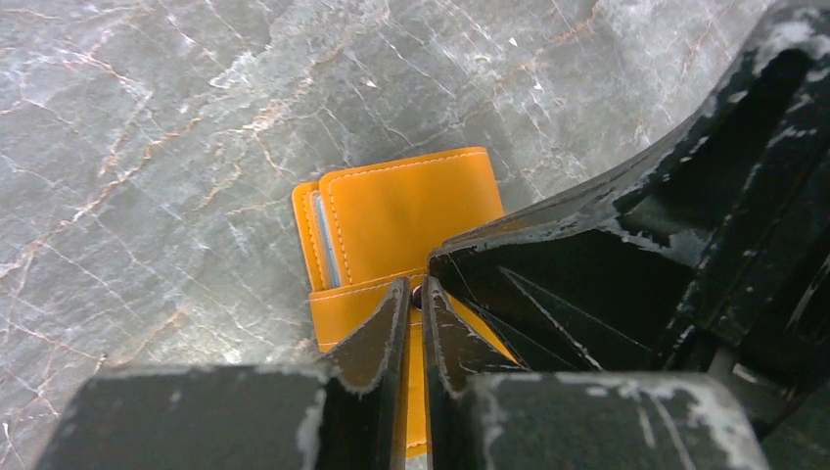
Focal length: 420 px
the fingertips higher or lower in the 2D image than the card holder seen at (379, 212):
lower
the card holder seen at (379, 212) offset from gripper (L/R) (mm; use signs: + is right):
-13
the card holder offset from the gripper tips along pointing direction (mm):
25
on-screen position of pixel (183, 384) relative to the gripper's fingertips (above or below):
below
